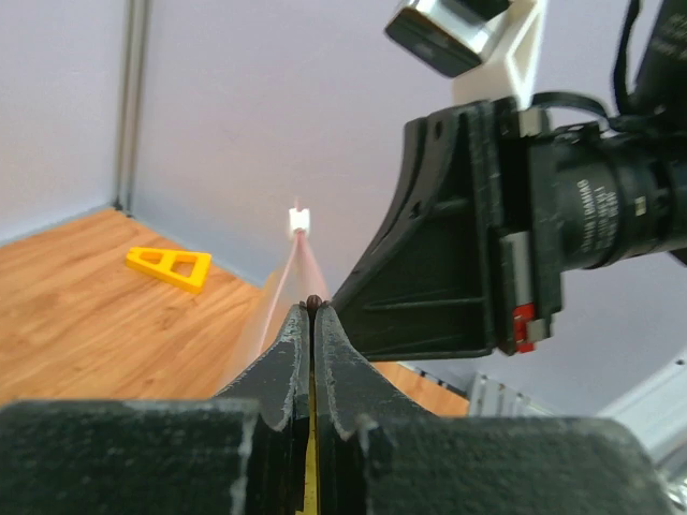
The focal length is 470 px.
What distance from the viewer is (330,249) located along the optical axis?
780mm

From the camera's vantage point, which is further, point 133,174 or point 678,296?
point 133,174

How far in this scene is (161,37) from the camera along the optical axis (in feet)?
2.434

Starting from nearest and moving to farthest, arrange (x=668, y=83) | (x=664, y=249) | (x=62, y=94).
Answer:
(x=668, y=83) → (x=664, y=249) → (x=62, y=94)

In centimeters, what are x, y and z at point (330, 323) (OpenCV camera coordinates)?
(-0.4, 1.8, 12.4)

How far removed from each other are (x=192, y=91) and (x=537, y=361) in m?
0.702

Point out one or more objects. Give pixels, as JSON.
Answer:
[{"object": "pink zipper", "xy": [288, 273]}]

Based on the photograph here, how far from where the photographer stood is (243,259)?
0.853 metres

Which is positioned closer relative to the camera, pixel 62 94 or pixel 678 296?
pixel 678 296

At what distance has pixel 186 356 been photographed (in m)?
0.599

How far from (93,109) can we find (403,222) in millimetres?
738

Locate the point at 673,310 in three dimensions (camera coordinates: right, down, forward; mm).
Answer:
(435, 70, 631)

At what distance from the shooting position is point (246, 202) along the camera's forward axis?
2.639ft

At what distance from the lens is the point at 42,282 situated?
62.5cm

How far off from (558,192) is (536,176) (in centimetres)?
2.0

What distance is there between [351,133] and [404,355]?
545 millimetres

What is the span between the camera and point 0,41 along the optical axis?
56.3cm

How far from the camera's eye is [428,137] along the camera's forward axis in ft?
0.642
